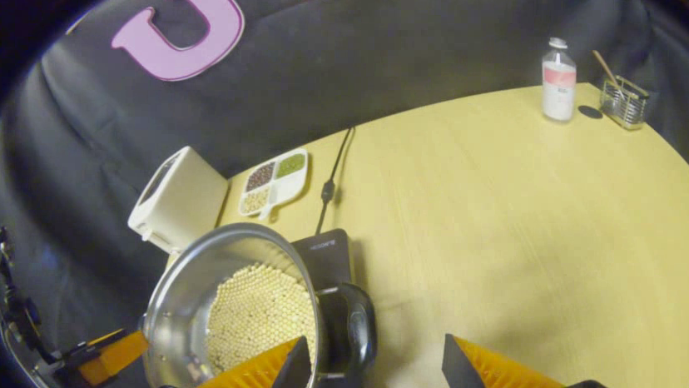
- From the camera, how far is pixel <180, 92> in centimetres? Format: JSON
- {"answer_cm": 48.0}
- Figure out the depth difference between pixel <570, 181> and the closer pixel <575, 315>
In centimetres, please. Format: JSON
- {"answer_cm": 10.8}
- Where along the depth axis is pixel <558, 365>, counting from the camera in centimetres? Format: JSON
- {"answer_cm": 13.2}
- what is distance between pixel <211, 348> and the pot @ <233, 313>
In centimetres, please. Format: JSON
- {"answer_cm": 6.4}
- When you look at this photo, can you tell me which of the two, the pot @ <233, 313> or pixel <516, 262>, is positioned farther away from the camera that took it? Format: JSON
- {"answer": "pot @ <233, 313>"}
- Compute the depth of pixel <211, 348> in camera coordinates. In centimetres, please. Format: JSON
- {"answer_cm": 24.3}
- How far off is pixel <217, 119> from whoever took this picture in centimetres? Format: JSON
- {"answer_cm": 54.9}
